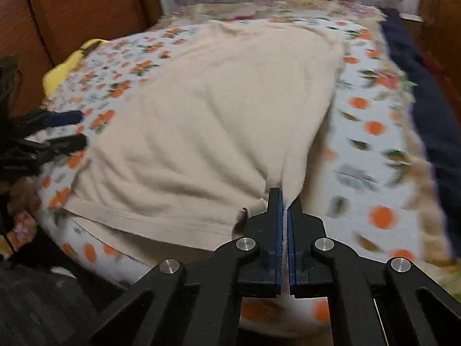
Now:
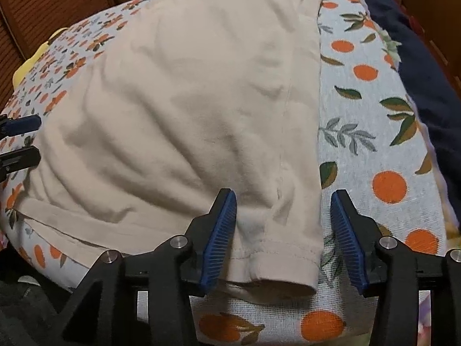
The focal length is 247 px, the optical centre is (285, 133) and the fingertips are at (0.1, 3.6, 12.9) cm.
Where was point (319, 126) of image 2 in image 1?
[334, 169]
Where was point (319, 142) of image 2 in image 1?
[334, 182]
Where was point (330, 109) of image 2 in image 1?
[343, 156]
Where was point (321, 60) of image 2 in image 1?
[339, 115]
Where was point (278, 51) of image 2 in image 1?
[304, 105]
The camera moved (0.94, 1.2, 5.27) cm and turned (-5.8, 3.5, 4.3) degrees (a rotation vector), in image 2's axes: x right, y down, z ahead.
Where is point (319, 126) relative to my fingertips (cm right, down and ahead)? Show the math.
Same point in image 1: (334, 169)
Lens distortion: too large to triangulate
Depth by eye ≈ 15.2 cm
Right of the camera = (x - centre x) * depth / focal length = (319 - 285) * 15.2 / 247 = 2.1 cm
Down from the camera = (y - centre y) * depth / focal length = (126 - 133) * 15.2 / 247 = -0.4 cm
Offset = (right, down, depth) - fingertips = (2.1, -0.4, 15.2) - (0.1, 3.6, 12.9) = (2.0, -4.0, 2.3) cm
Between the fingers? no
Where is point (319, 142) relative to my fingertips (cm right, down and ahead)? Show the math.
Same point in image 1: (334, 182)
Lens distortion: too large to triangulate
Depth by eye ≈ 14.6 cm
Right of the camera = (x - centre x) * depth / focal length = (319 - 285) * 14.6 / 247 = 2.0 cm
Down from the camera = (y - centre y) * depth / focal length = (142 - 133) * 14.6 / 247 = 0.5 cm
Offset = (right, down, depth) - fingertips = (2.0, 0.5, 14.6) - (0.1, 3.6, 12.9) = (1.9, -3.1, 1.7) cm
Between the fingers? no
